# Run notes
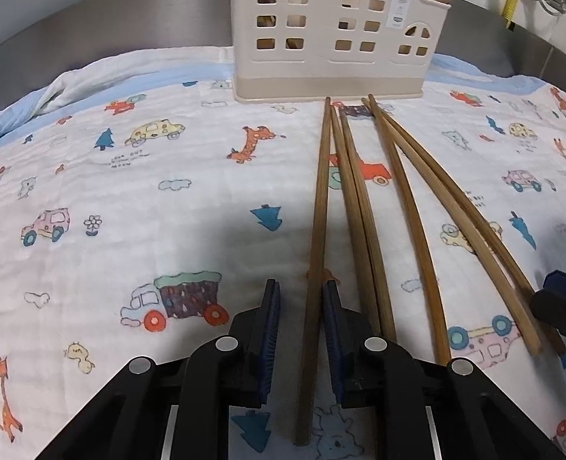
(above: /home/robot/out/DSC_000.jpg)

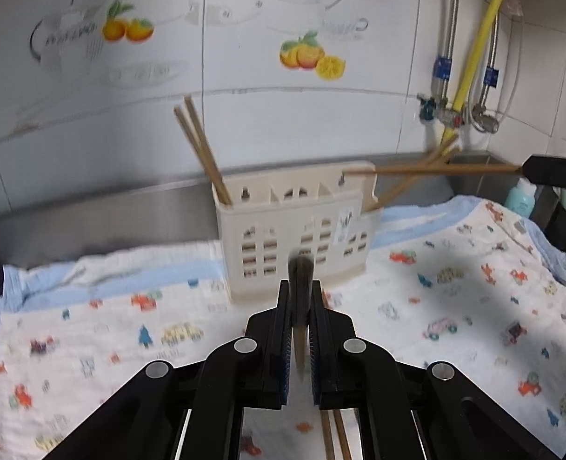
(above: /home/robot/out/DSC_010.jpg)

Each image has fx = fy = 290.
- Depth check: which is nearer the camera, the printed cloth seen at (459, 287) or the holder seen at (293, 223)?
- the holder
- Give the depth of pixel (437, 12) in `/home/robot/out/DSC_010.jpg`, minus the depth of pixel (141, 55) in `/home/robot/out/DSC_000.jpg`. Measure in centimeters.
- 8.8 centimetres
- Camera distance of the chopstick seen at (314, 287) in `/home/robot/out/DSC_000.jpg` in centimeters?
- ~13.1 centimetres
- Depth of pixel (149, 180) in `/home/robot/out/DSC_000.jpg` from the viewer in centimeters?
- ~16.9 centimetres
